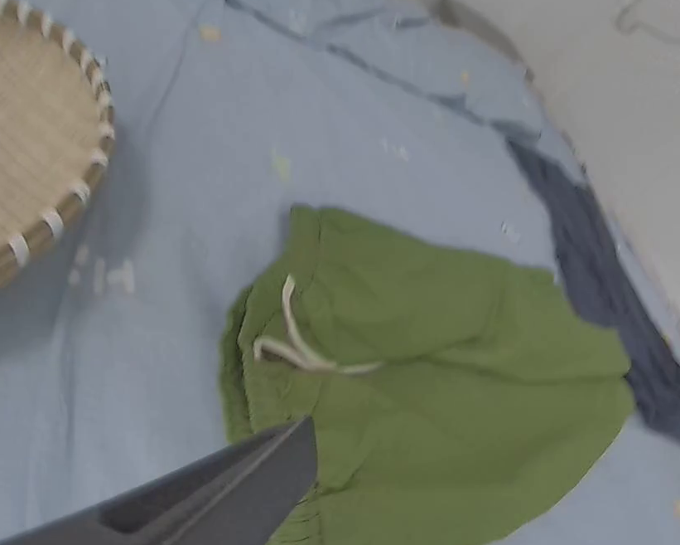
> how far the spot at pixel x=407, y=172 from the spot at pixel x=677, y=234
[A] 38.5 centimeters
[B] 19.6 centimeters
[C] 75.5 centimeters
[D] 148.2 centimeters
C
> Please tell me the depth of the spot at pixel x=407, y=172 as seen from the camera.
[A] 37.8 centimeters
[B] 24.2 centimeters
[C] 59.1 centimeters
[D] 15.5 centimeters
C
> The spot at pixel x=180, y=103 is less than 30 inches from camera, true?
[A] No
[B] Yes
B
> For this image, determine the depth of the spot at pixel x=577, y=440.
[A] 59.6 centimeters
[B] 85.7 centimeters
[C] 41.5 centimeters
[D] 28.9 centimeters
C
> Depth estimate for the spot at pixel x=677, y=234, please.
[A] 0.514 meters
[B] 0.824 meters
B
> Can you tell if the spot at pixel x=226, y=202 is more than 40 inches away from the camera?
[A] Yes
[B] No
B
